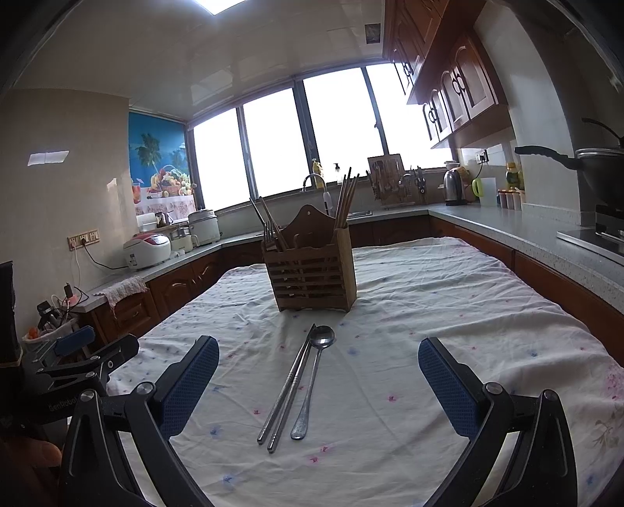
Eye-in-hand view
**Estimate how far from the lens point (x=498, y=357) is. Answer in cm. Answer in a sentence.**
Along the camera's viewing axis, point (x=498, y=357) is 19.3 cm out.

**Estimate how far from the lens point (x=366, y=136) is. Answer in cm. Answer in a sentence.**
Along the camera's viewing axis, point (x=366, y=136) is 191.9 cm out.

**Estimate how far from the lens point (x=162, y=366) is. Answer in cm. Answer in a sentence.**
Along the camera's viewing axis, point (x=162, y=366) is 30.4 cm out.

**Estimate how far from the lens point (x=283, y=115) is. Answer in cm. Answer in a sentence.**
Along the camera's viewing axis, point (x=283, y=115) is 200.2 cm out.

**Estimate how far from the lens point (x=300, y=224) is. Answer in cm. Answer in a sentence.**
Along the camera's viewing axis, point (x=300, y=224) is 45.8 cm out.

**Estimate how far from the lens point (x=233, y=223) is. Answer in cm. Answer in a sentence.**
Along the camera's viewing axis, point (x=233, y=223) is 227.2 cm out.

